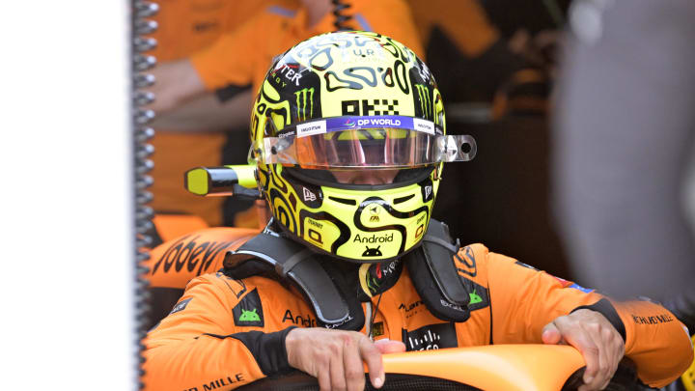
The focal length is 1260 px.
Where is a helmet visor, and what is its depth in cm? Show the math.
Pixel: (365, 145)
Endpoints: (255, 147), (473, 143)
Size in pixels = √((473 − 255)² + (147 − 143)²) = 218 px
Real size ≈ 26.5 cm
Depth = focal length × real size / size in pixels = 1260 × 26.5 / 218 = 153.2 cm
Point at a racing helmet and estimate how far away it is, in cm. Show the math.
Pixel: (351, 145)
Endpoints: (332, 33), (371, 263)
Size in pixels = √((371 − 332)² + (263 − 33)²) = 233 px
Real size ≈ 28.5 cm
Depth = focal length × real size / size in pixels = 1260 × 28.5 / 233 = 154.1 cm
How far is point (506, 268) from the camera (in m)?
1.659
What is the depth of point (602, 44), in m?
0.949
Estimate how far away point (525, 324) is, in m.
1.598
